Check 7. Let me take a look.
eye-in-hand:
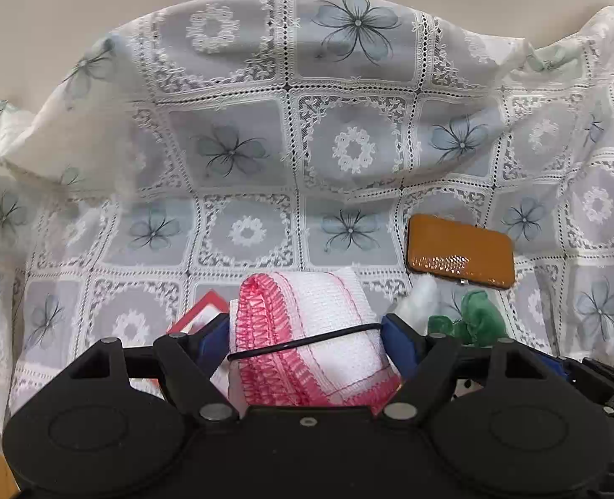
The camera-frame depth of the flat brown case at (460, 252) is 35.4 centimetres.
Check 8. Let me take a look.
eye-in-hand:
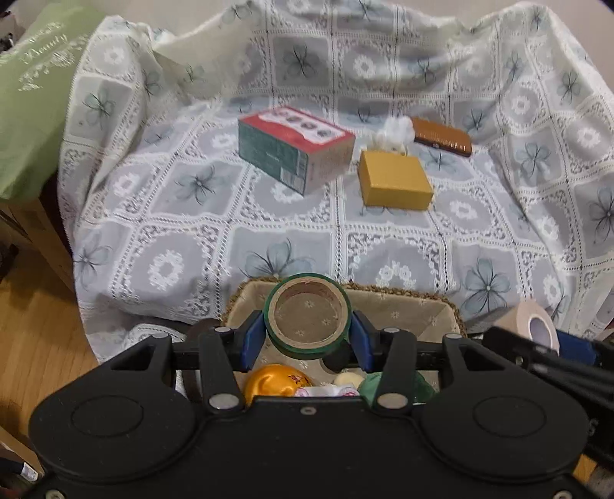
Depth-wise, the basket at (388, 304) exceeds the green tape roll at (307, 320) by 13.4 centimetres.
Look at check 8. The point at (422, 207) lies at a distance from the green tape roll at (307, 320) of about 27.0 centimetres.
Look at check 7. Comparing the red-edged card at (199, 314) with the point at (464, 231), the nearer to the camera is the red-edged card at (199, 314).
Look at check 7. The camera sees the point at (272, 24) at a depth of 21.4 centimetres.
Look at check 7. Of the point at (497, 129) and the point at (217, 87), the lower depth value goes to the point at (217, 87).
